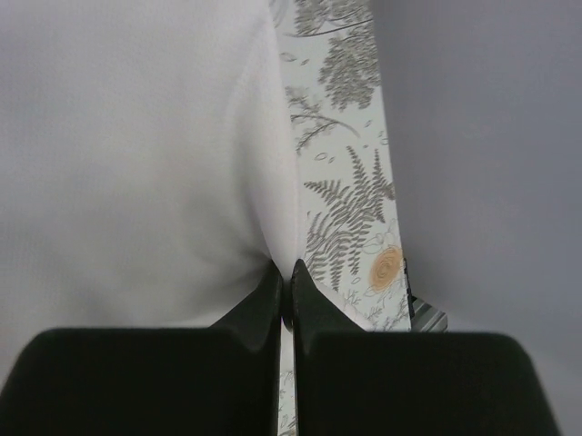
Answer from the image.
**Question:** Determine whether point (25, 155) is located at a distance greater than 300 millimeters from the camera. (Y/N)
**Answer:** N.

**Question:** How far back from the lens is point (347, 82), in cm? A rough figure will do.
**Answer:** Somewhere near 21 centimeters.

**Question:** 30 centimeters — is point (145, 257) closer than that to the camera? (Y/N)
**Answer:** Y.

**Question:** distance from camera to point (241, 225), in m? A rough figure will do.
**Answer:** About 0.17 meters from the camera.

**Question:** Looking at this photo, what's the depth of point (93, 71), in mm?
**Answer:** Estimated at 129 millimeters.

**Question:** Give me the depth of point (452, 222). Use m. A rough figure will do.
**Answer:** The depth is 0.30 meters.

